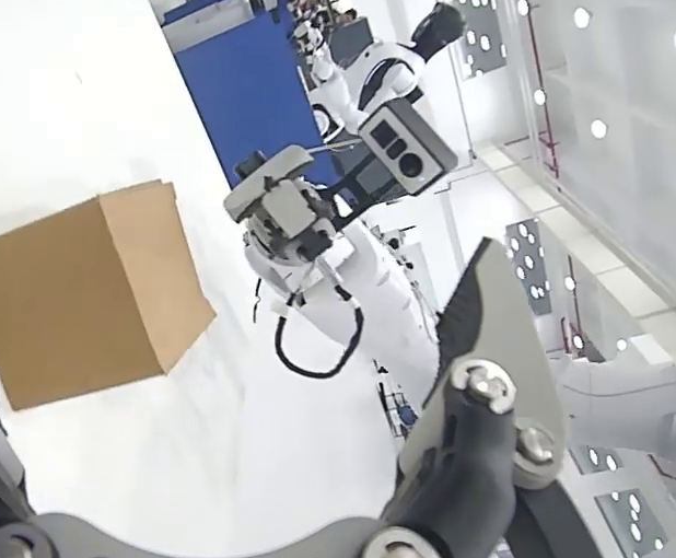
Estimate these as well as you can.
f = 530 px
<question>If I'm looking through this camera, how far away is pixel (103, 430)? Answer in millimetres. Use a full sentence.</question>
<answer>Looking through the camera, pixel (103, 430) is about 294 mm away.</answer>
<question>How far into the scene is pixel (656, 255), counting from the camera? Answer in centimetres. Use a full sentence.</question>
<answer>Measured from the camera, pixel (656, 255) is 771.2 cm away.</answer>
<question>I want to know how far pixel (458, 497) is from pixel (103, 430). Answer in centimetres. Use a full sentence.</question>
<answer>Pixel (458, 497) and pixel (103, 430) are 27.3 cm apart.</answer>
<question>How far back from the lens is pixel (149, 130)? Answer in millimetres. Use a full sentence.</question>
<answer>Relative to the camera, pixel (149, 130) sits at a depth of 485 mm.</answer>
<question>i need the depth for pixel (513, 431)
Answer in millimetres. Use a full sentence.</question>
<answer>Pixel (513, 431) is at a depth of 87 mm.</answer>
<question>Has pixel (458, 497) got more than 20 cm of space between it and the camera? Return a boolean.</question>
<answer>False</answer>
